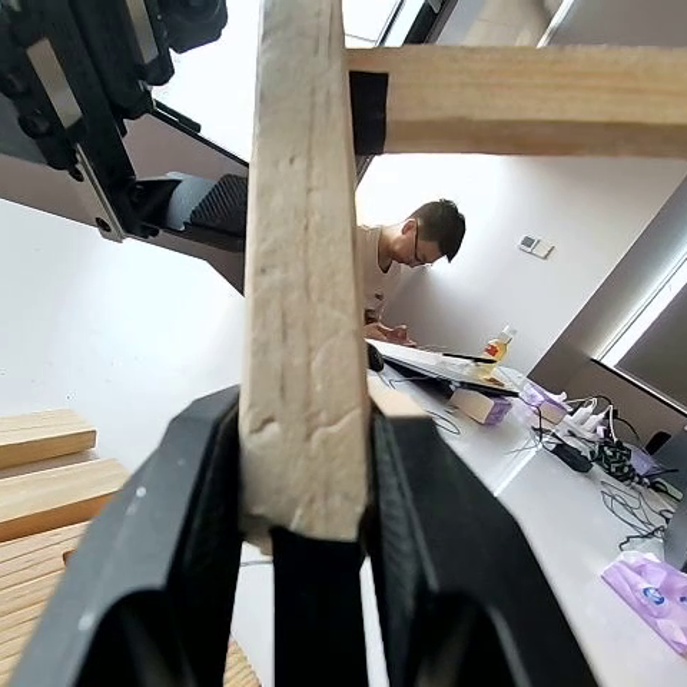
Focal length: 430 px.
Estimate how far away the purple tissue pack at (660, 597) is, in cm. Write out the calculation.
True span ≈ 7.9 cm
Opposite edges: (641, 618), (683, 574)
Apparent span = √((683 − 641)² + (618 − 574)²) = 61 px
Depth = focal length × true span / apparent span = 430 × 7.9 / 61 = 55.7 cm
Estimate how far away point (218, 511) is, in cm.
7.0
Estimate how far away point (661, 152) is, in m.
0.132
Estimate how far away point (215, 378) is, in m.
0.546
